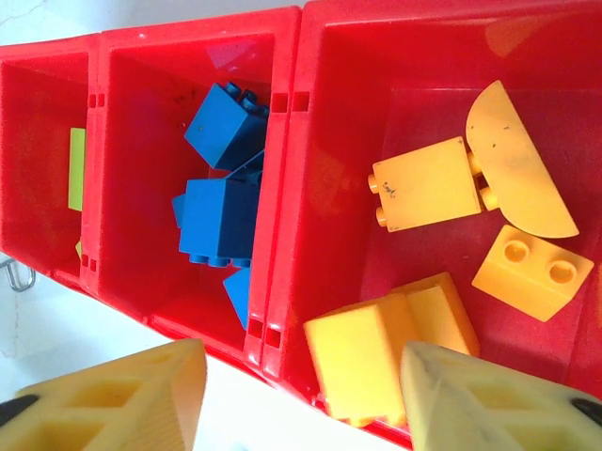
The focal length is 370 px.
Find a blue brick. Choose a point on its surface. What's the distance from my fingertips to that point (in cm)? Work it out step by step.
Where the fingertips would meet: pixel (304, 357), depth ≈ 9.4 cm
Blue brick: pixel (227, 131), depth ≈ 20.5 cm
Ahead = object depth - fingertip depth = 20.5 - 9.4 = 11.1 cm
Right of the fingertips ≈ -4.1 cm
Down from the fingertips ≈ -8.6 cm
Distance = sqrt(ahead^2 + right^2 + down^2) = sqrt(11.1^2 + (-4.1)^2 + (-8.6)^2) = 14.6 cm
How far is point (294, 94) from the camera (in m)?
0.132
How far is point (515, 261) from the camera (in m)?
0.140
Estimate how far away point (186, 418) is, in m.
0.081
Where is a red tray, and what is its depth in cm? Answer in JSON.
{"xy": [389, 75], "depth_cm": 16.5}
